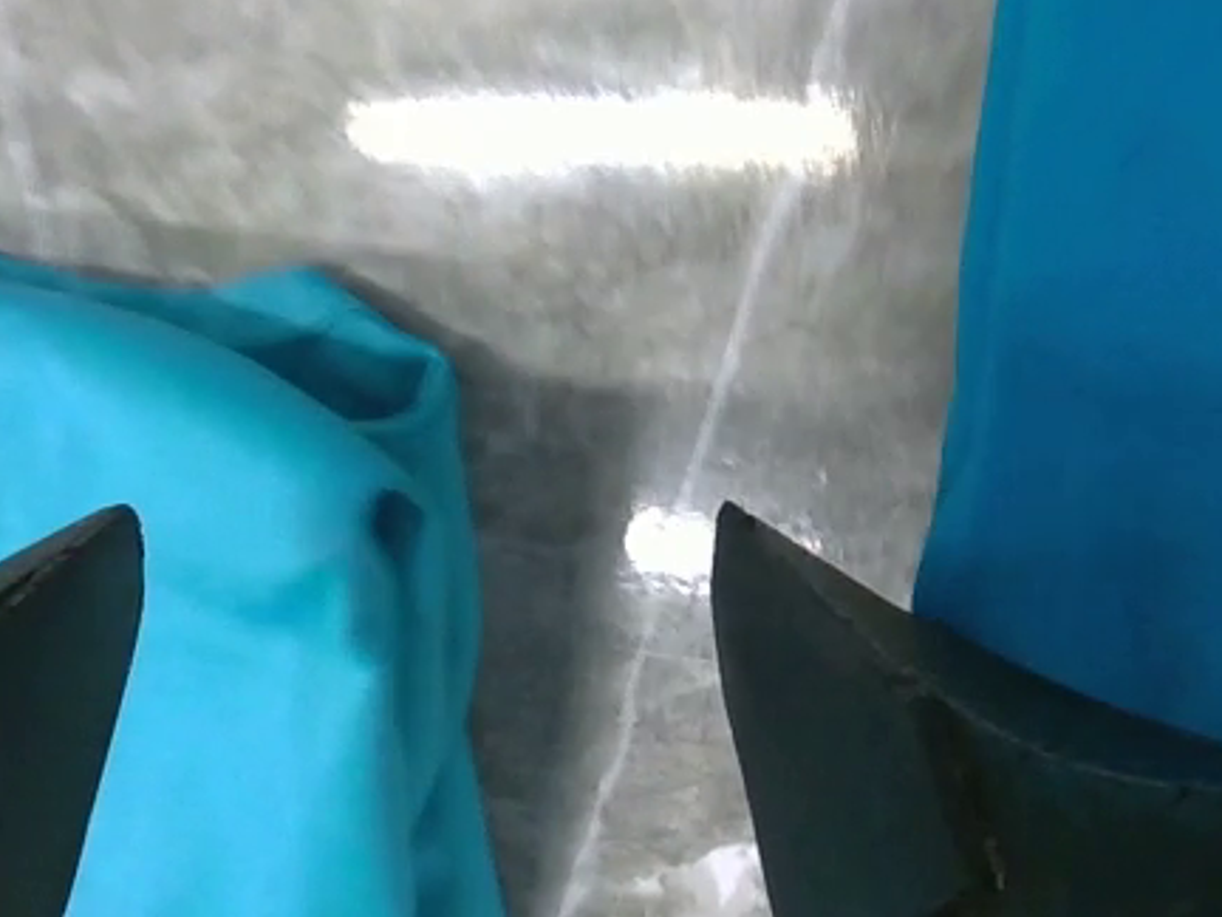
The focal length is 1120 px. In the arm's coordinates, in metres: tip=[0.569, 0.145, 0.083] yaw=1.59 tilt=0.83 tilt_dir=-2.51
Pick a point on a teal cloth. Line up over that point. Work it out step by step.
Teal cloth: pixel (284, 912)
Going straight down, the gripper lands at: (608, 440)
Gap right in the image: about -0.043 m
Gap up in the image: about -0.087 m
Image right, in the arm's axes = (cos(yaw), sin(yaw)) = (cos(1.59), sin(1.59)) = (-0.019, 1.000)
Image up, in the arm's axes = (-sin(yaw), cos(yaw)) = (-1.000, -0.019)
Move = gap right * image right + gap up * image up = -0.043 * (-0.019, 1.000) + (-0.087) * (-1.000, -0.019) = (0.088, -0.041) m
Target = tip + move = (0.569, 0.145) + (0.088, -0.041) = (0.657, 0.104) m
Distance to move = sqrt(0.088^2 + (-0.041)^2) = 0.097 m
Already lined up (within 0.02 m)? 0.097 >= 0.02, so no
